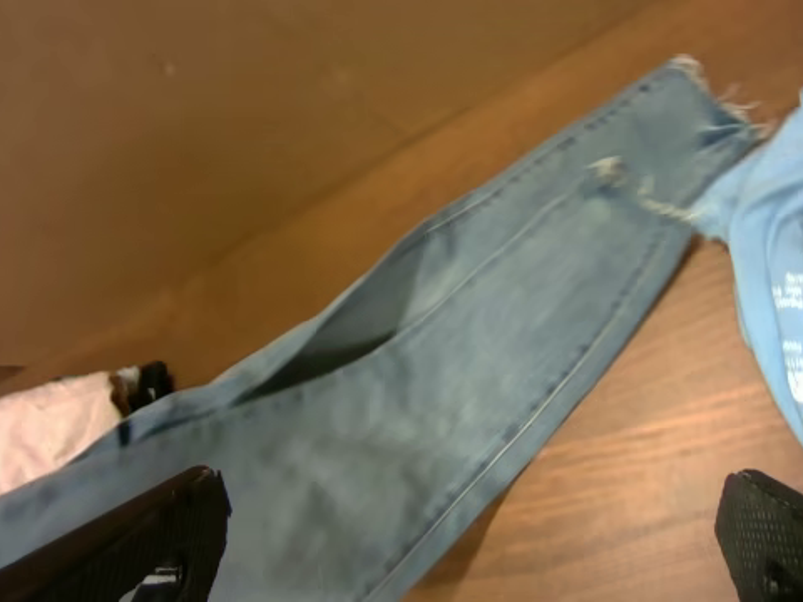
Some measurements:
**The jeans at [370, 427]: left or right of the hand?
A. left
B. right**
A

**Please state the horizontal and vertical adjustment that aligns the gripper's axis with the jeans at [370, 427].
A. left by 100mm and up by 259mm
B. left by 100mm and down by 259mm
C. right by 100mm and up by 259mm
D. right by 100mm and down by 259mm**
B

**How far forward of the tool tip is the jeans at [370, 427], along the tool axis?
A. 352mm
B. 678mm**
A

